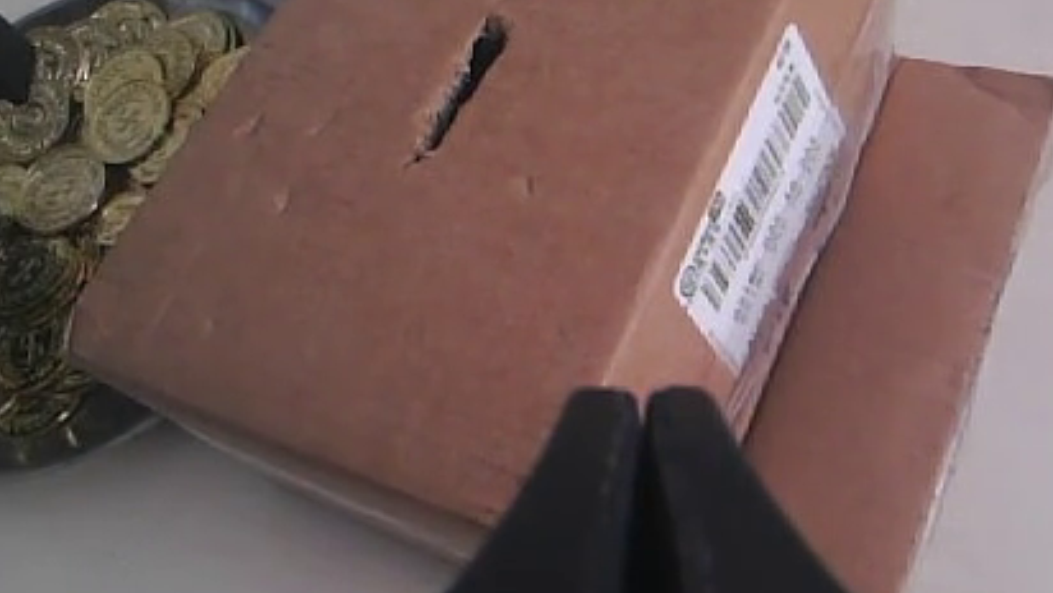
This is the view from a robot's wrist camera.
Of the two objects, the brown cardboard box at (568,39) and the gold coin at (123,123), the one that is longer in reality is the brown cardboard box.
Horizontal move in the image needed to bring the white barcode label to the brown cardboard box at (568,39): left.
In the frame, the white barcode label relative to the gold coin is on the right.
